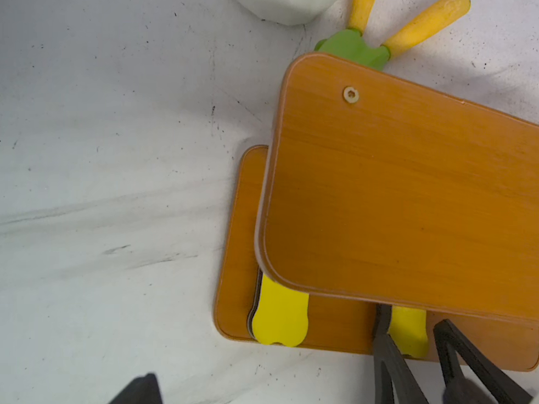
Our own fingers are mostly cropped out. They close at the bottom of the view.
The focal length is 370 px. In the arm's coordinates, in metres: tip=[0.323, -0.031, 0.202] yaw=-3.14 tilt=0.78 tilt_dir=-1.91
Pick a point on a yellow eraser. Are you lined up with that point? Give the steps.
Yellow eraser: at (277, 323)
Going straight down, the gripper lands at: (226, 331)
Offset right in the picture ≈ 0.032 m
Offset up in the picture ≈ 0.005 m
Picture right, in the arm's axes = (cos(yaw), sin(yaw)) = (cos(-3.14), sin(-3.14)) = (-1.000, -0.002)
Picture up, in the arm's axes = (-sin(yaw), cos(yaw)) = (0.002, -1.000)
Move = offset right × picture right + offset up × picture up = 0.032 × (-1.000, -0.002) + 0.005 × (0.002, -1.000) = (-0.032, -0.005) m
New position = tip + move = (0.323, -0.031) + (-0.032, -0.005) = (0.291, -0.036) m
Distance to move = √((-0.032)² + (-0.005)²) = 0.032 m
Lined up (within 0.02 m)? 0.032 ≥ 0.02, so no
